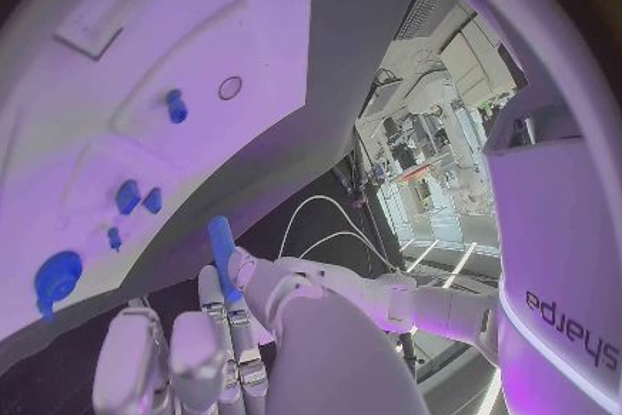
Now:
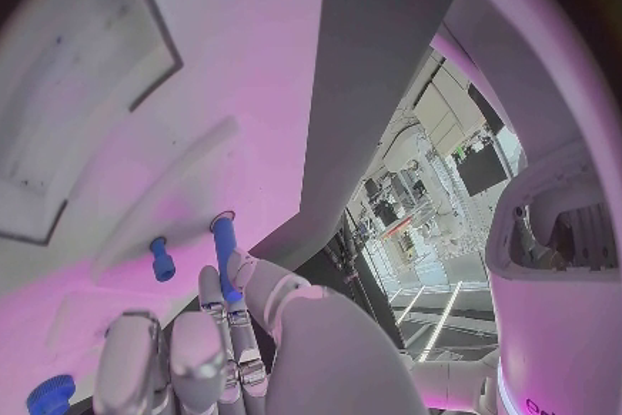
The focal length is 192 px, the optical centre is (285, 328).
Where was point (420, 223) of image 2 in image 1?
[439, 172]
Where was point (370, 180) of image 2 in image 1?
[389, 119]
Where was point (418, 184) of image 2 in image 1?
[441, 133]
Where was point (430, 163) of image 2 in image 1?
[454, 112]
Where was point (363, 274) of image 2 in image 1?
[374, 208]
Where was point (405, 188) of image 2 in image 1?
[427, 135]
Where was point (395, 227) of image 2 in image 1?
[413, 172]
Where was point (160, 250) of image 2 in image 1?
[175, 98]
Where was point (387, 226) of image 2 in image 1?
[404, 169]
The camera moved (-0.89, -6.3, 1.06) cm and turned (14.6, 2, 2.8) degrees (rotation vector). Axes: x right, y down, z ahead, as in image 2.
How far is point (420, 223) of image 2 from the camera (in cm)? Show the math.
Match in image 1: (439, 172)
Lens distortion: too large to triangulate
Depth ≈ 247.8 cm
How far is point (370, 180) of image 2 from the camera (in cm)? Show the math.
Match in image 1: (389, 119)
Lens distortion: too large to triangulate
Depth ≈ 240.3 cm
